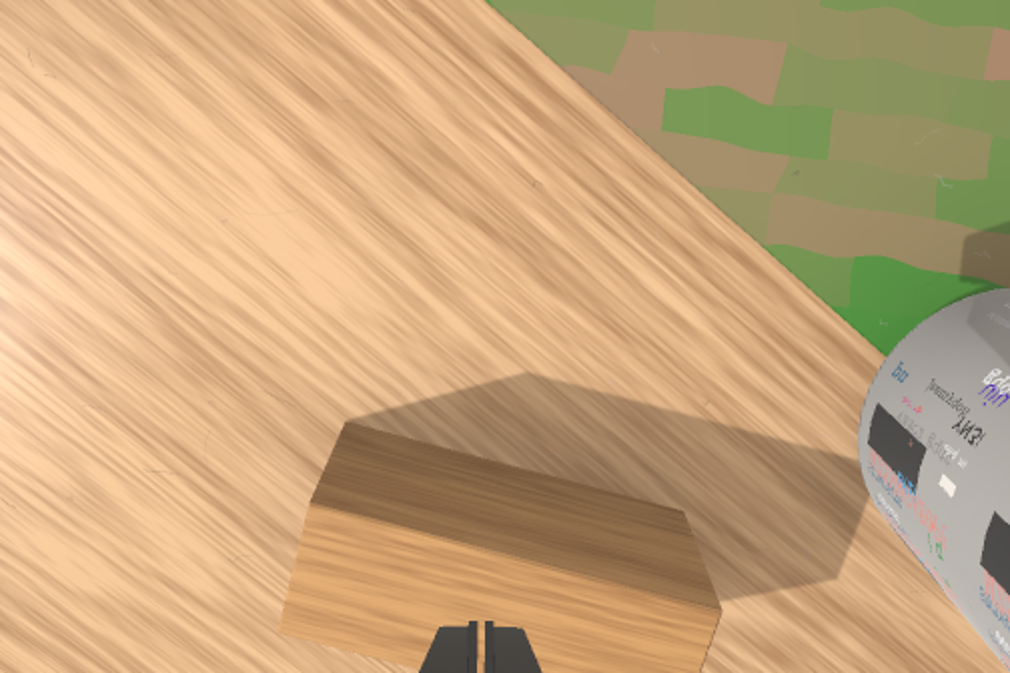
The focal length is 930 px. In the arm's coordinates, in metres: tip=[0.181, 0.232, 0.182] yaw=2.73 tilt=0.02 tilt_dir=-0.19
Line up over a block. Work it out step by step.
Block: pixel (506, 563)
Spot straight below the gripper: (492, 391)
Error right in the picture ≈ 0.004 m
Error up in the picture ≈ -0.021 m
Picture right, in the arm's axes = (cos(yaw), sin(yaw)) = (cos(2.73), sin(2.73)) = (-0.916, 0.400)
Picture up, in the arm's axes = (-sin(yaw), cos(yaw)) = (-0.400, -0.916)
Move = error right * picture right + error up * picture up = 0.004 * (-0.916, 0.400) + (-0.021) * (-0.400, -0.916) = (0.005, 0.021) m
New position = tip + move = (0.181, 0.232) + (0.005, 0.021) = (0.186, 0.253) m
Length of the move = sqrt(0.005^2 + 0.021^2) = 0.022 m
Lined up before the move (within 0.02 m)? 0.022 >= 0.02, so no
